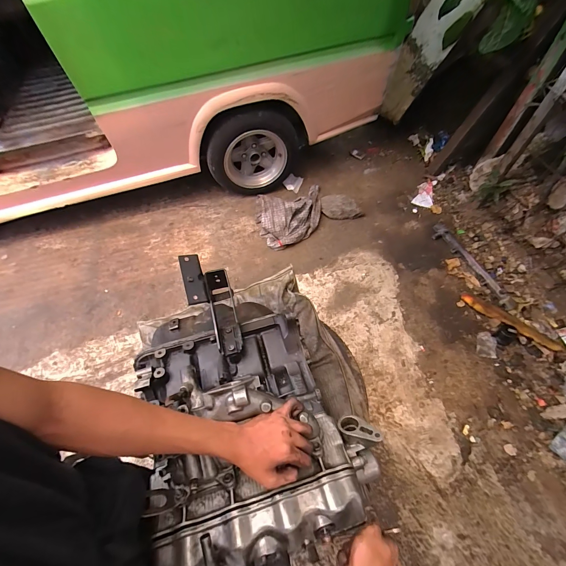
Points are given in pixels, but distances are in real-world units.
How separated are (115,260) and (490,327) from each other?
74.47 inches

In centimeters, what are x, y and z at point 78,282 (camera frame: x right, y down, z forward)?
(-104.4, -0.3, 149.5)

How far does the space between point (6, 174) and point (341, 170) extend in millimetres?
1770

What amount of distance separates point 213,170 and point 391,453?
61.45 inches

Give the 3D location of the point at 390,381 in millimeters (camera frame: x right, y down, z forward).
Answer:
(468, 429, 1281)

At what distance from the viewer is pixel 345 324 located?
1.41 m

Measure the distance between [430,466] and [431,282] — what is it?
81.2 centimetres

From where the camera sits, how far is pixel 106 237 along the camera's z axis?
5.375 ft

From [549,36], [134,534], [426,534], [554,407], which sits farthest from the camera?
[549,36]

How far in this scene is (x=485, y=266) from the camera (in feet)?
4.86

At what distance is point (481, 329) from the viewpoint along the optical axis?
1342 millimetres

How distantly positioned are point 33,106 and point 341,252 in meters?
1.78

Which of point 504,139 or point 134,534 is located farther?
point 504,139

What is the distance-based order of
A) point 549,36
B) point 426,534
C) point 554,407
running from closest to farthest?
point 426,534 → point 554,407 → point 549,36

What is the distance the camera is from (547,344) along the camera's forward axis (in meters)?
1.25

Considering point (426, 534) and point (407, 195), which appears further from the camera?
point (407, 195)

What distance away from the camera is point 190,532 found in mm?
418

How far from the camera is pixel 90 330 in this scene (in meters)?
1.39

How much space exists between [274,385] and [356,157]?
176.6cm

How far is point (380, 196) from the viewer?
5.804 ft

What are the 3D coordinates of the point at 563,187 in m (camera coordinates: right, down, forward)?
(1.207, -0.410, 1.263)

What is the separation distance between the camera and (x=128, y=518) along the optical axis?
37.9 cm
